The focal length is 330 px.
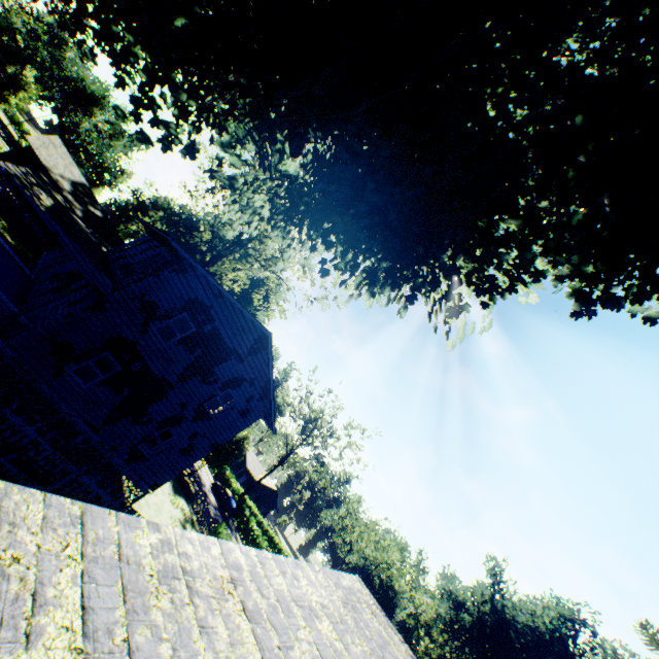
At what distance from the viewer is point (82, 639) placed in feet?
7.21

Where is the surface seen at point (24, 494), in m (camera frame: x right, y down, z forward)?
(-2.55, 1.38, 2.76)

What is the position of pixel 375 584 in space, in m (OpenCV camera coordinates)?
(9.15, 50.90, 65.81)

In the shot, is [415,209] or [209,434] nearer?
[415,209]

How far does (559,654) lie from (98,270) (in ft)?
231

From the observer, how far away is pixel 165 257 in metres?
16.3

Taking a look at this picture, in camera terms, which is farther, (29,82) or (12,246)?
(29,82)

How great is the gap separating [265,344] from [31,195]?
36.5 feet

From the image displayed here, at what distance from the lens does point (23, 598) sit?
214 centimetres

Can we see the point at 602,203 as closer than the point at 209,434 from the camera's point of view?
Yes

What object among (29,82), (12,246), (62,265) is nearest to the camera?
(62,265)

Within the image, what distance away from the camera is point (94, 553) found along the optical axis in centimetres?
279

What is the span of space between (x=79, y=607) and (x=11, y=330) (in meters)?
15.1

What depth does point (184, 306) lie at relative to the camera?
15.2 meters

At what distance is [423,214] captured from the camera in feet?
17.1

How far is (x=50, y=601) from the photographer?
2244mm

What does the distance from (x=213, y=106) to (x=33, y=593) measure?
29.3 feet

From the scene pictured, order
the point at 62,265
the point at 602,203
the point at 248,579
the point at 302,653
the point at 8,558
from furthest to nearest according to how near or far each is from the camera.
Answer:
the point at 62,265 > the point at 602,203 > the point at 248,579 > the point at 302,653 > the point at 8,558

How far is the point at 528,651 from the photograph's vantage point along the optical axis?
48156 millimetres

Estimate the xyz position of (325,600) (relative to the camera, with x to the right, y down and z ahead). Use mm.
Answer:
(-55, 4159, 5051)

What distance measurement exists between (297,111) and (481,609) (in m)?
77.1

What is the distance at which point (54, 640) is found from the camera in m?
2.07

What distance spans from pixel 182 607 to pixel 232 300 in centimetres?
1385
